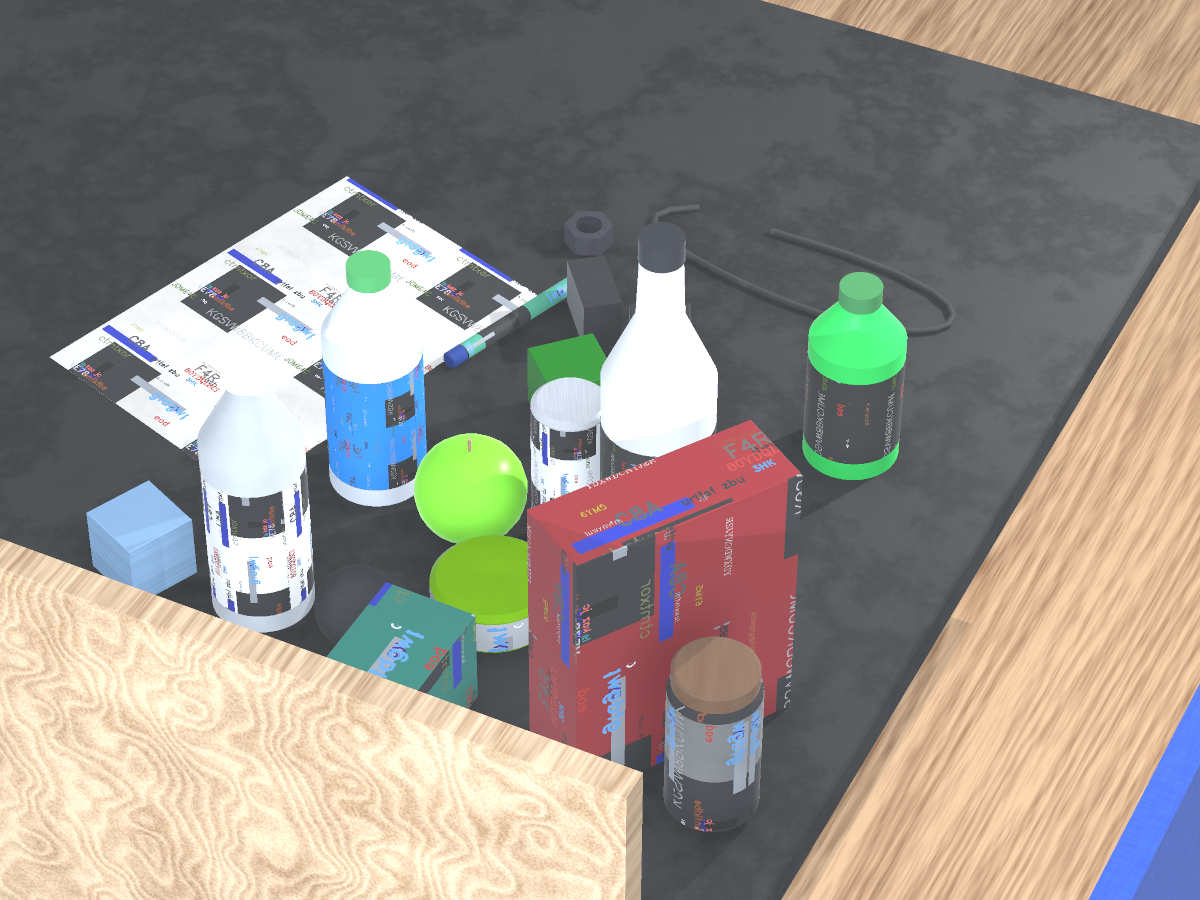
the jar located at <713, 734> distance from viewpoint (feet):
7.3
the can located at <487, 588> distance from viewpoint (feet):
7.9
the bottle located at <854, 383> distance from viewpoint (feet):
8.1
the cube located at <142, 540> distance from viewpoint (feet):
7.9
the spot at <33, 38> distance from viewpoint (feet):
9.6
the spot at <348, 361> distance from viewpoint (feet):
8.0
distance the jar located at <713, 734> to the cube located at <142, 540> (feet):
1.4
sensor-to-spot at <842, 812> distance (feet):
10.3
